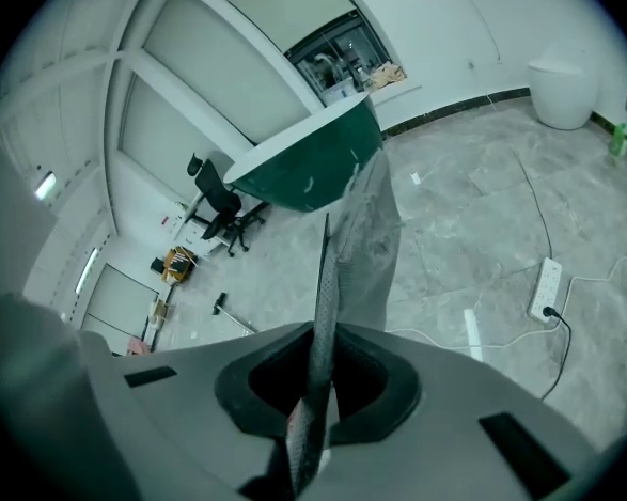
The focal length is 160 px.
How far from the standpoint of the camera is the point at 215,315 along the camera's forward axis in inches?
62.06

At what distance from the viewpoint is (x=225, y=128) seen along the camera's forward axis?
1.36 meters

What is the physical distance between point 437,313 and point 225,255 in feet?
8.11

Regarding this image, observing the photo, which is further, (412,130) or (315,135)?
(412,130)

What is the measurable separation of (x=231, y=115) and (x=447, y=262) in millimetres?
2233

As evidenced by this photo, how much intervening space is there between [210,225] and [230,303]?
989mm

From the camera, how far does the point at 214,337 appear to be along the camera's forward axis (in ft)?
4.53

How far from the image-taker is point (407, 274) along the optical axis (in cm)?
64.1

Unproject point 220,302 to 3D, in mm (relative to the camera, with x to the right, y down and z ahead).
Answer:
(-959, 544, 1518)

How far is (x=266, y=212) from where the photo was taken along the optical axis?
2041 mm

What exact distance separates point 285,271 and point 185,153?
2.16 meters

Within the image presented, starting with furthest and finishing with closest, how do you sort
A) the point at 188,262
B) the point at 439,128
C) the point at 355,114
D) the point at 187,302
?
the point at 188,262 → the point at 187,302 → the point at 439,128 → the point at 355,114

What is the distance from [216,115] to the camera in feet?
4.16

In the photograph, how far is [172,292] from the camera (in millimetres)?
4068

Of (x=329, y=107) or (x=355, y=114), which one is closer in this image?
(x=355, y=114)

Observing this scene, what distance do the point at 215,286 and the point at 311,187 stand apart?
1.80 meters

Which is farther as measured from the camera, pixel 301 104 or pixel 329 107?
pixel 301 104

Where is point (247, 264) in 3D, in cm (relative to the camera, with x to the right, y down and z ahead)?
(-69.3, 14.8, 163.4)

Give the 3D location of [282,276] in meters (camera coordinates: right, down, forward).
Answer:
(-0.227, 0.188, 1.172)

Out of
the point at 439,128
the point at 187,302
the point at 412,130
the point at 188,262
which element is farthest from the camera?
the point at 188,262

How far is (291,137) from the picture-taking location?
125.6cm

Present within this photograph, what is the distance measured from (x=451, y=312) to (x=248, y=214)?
8.079ft

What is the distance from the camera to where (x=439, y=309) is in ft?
1.62
